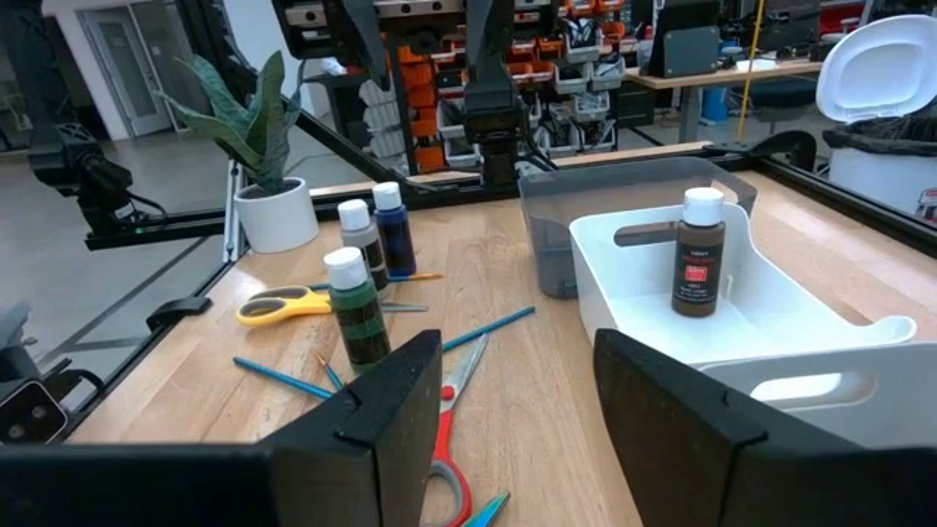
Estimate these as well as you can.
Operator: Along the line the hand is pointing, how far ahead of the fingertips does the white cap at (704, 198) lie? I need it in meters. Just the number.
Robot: 0.242
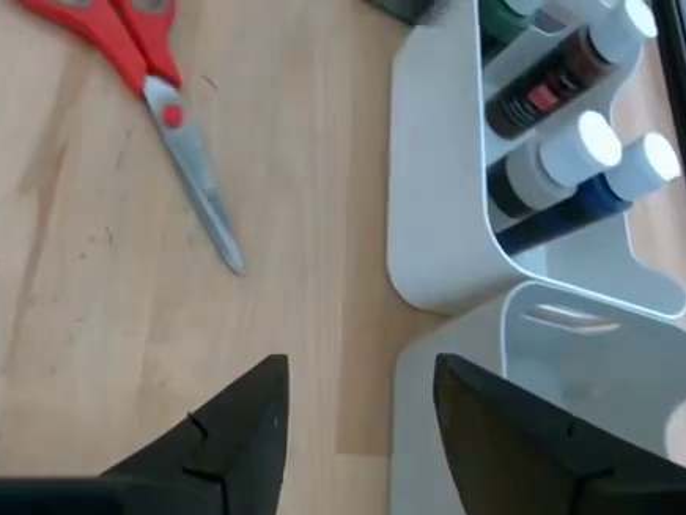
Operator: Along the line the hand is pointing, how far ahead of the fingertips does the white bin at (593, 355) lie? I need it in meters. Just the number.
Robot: 0.147
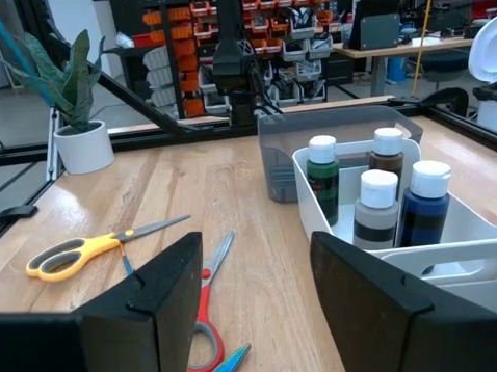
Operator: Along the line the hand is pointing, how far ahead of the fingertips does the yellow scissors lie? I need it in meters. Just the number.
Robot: 0.223
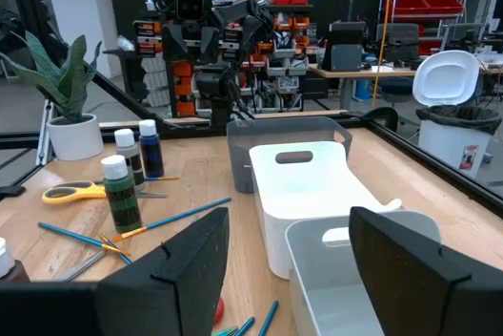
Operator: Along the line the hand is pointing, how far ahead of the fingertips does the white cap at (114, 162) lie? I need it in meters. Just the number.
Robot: 0.246
